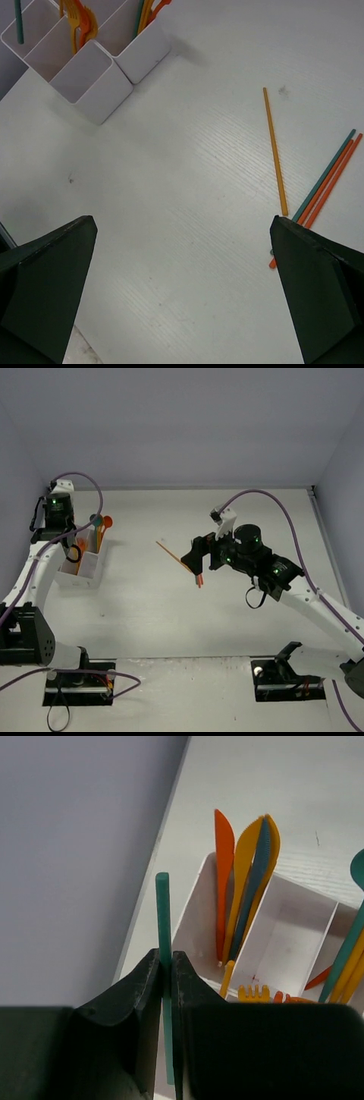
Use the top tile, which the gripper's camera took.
[request] Looking at the gripper, is the yellow stick at (275,152) off to its left or its right?
[reply] right
[request] Left or right: where is the loose teal stick at (327,170) relative to the jaws?
[reply] right
[request] What distance is the yellow stick at (275,152) from the camera at (millimetres)? Roughly is fine. Just the number.
[reply] 393
[request] How far ahead of your fingertips is the loose teal stick at (327,170), counting only the way the gripper faces (millimetres)? Roughly is fine. Just the number.
[reply] 167
